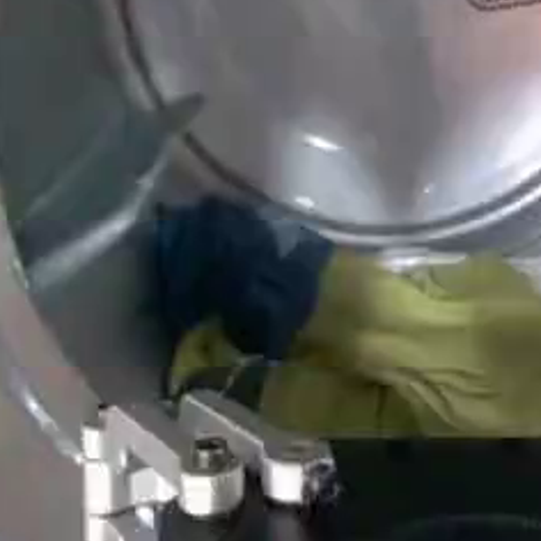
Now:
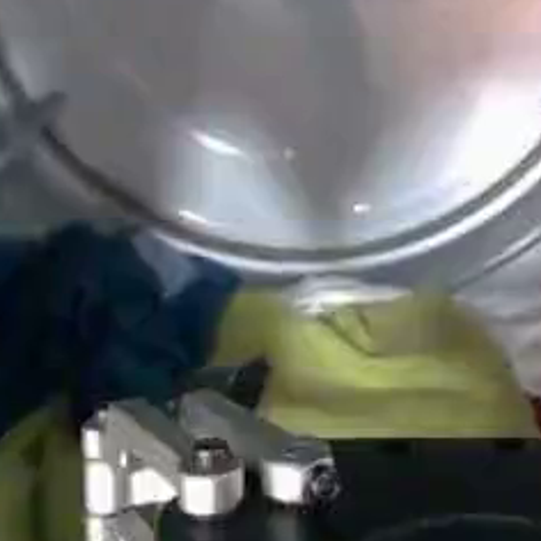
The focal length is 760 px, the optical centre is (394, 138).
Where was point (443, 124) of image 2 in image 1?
[498, 121]
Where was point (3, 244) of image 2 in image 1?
[166, 212]
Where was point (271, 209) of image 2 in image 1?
[358, 192]
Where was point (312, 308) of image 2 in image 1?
[393, 268]
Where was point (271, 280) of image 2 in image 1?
[359, 249]
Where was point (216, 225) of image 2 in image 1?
[315, 205]
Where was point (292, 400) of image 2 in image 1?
[383, 330]
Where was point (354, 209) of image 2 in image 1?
[424, 191]
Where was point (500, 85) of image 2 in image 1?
out of view
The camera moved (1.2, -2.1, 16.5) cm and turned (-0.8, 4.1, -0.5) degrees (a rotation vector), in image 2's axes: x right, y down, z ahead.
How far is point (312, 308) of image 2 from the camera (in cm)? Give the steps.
Match in image 1: (393, 268)
Lens distortion: small
Without the rotation = (393, 268) rotated by (0.8, -4.1, 0.5) degrees = (337, 257)
Shift in y = 257 - 308 = -51 px
Pixels from centre = 257 - 138 = 119 px
Depth = (focal length × move down - pixels from centre × move ahead) / shift = (760 × (-2.1) - 119 × 16.5) / (-51) = (-1596 - 1963.5) / (-51) = -3559.5 / (-51) = 69.8 cm
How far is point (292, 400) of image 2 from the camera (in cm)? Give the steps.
Match in image 1: (383, 330)
Lens distortion: small
Without the rotation = (383, 330) rotated by (0.8, -4.1, 0.5) degrees = (327, 319)
Shift in y = 319 - 400 = -81 px
Pixels from centre = 319 - 138 = 181 px
Depth = (focal length × move down - pixels from centre × move ahead) / shift = (760 × (-2.1) - 181 × 16.5) / (-81) = (-1596 - 2986.5) / (-81) = -4582.5 / (-81) = 56.6 cm
